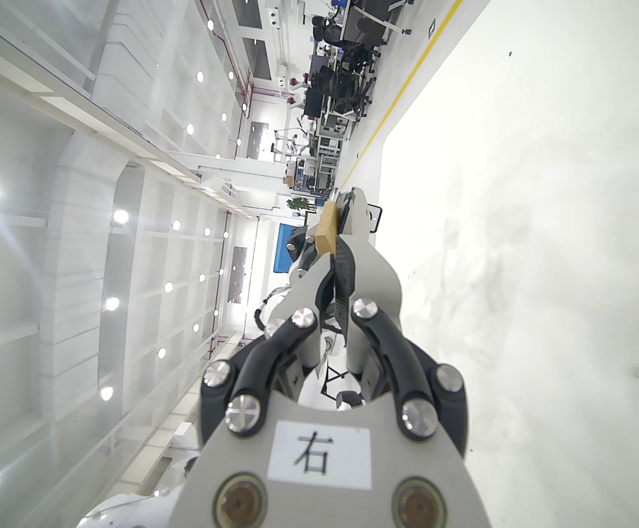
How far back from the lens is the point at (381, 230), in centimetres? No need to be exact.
About 59 centimetres from the camera.
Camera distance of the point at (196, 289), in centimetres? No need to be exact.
That's 590 centimetres.
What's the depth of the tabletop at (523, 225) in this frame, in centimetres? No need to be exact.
Looks like 21 centimetres.
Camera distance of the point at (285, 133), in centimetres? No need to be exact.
Approximately 654 centimetres.
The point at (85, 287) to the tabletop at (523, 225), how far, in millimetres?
Roughly 4363 millimetres.
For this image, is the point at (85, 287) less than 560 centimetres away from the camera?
Yes.
